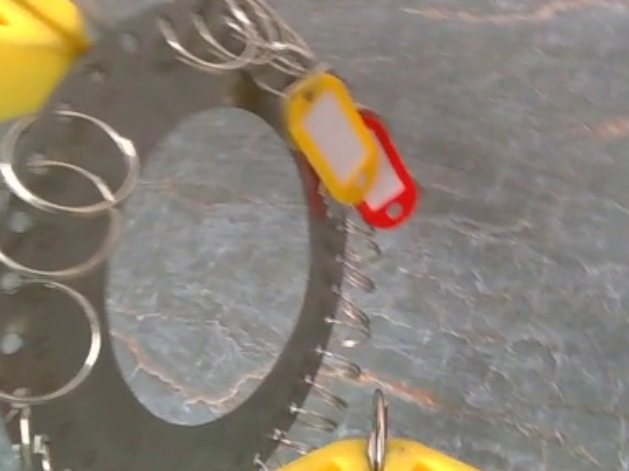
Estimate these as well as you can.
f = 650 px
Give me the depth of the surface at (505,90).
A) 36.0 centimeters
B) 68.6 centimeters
A)
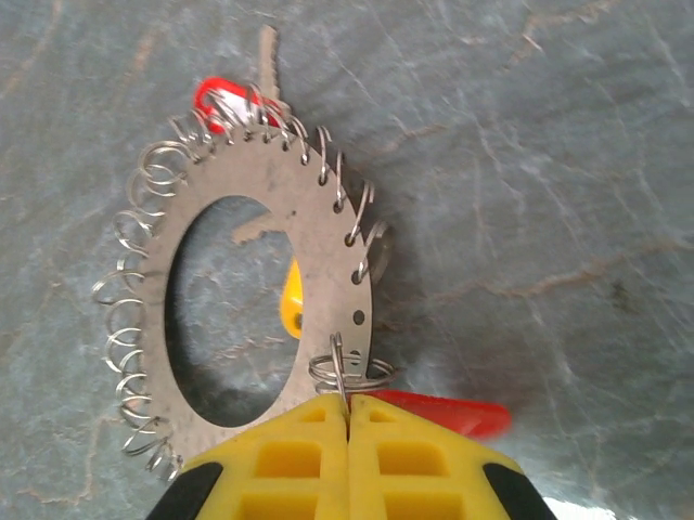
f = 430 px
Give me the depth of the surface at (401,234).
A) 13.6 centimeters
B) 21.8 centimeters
A)
